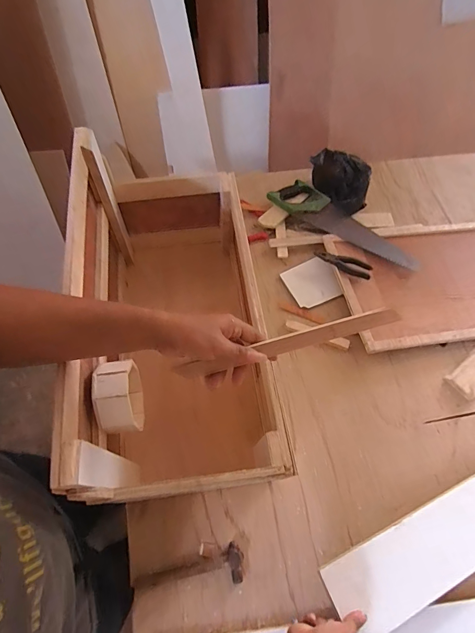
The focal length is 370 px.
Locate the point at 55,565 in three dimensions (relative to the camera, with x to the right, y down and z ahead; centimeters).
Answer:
(-20.3, 27.8, 40.9)

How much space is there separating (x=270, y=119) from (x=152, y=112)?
45.6cm

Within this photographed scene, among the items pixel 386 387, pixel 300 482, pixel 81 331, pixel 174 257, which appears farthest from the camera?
pixel 174 257

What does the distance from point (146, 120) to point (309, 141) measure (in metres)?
0.637

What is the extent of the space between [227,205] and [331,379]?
448 millimetres

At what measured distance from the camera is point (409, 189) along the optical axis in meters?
1.069

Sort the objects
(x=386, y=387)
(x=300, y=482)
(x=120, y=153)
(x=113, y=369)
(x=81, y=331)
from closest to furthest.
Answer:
(x=81, y=331) < (x=113, y=369) < (x=300, y=482) < (x=386, y=387) < (x=120, y=153)

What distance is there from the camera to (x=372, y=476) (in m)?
0.739

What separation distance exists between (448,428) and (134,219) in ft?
2.733

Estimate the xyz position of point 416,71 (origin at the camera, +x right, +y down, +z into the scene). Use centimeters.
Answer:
(81.8, -112.1, 167.9)

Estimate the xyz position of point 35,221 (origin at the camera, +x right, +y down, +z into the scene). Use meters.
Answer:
(-0.767, -0.361, 1.391)

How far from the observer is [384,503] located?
71.9 cm

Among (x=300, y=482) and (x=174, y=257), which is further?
(x=174, y=257)

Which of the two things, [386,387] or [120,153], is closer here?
[386,387]

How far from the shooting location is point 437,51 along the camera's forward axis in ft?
5.284

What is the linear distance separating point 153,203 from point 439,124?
1.680 meters

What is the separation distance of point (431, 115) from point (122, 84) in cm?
144.1

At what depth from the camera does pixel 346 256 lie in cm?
92.3

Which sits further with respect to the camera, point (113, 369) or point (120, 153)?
point (120, 153)

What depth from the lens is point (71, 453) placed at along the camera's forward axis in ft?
1.349

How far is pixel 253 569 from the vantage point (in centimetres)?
66.4

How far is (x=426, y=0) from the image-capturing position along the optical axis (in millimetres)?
1482

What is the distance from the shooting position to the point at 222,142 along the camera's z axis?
153.2cm
